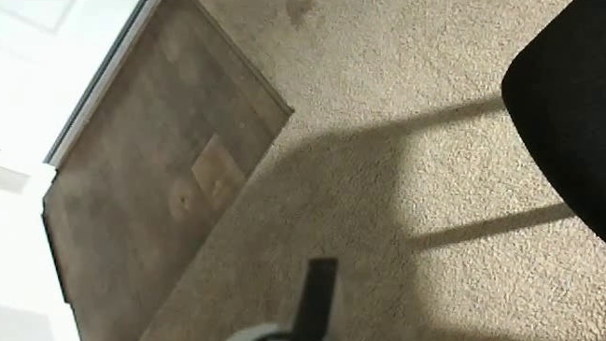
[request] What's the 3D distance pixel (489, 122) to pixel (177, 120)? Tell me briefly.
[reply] Best guess: 1.35 m.
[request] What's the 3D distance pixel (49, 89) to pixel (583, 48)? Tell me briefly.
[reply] Best guess: 2.56 m.
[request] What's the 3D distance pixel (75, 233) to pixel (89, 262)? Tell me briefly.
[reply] Best guess: 0.23 m.
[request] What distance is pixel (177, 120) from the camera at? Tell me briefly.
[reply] Estimated at 2.46 m.
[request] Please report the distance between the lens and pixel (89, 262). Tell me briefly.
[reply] Approximately 2.63 m.
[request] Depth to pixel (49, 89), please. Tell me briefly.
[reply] About 2.93 m.
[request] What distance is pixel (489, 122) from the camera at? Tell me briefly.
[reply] 1.38 m, roughly.
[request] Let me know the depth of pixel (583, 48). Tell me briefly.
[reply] 0.73 m from the camera.
